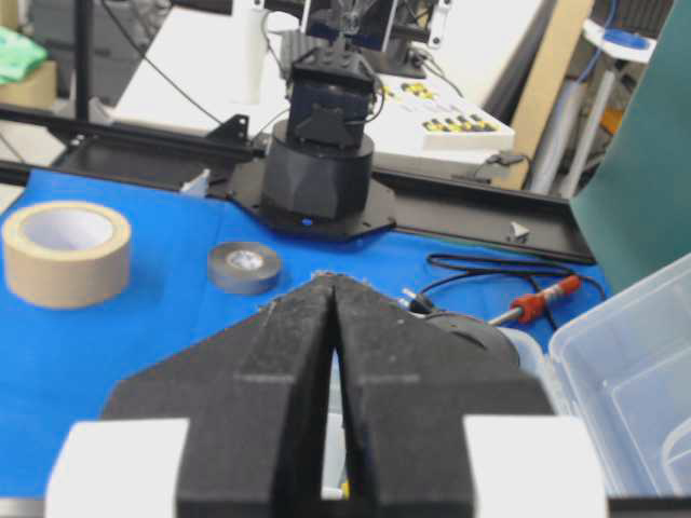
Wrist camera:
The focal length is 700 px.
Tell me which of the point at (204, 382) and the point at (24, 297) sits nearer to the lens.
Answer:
the point at (204, 382)
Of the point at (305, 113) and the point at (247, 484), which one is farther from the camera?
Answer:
the point at (305, 113)
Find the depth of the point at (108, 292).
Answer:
645 millimeters
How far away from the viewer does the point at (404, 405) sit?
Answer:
83 millimeters
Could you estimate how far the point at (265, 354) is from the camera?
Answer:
100 millimeters
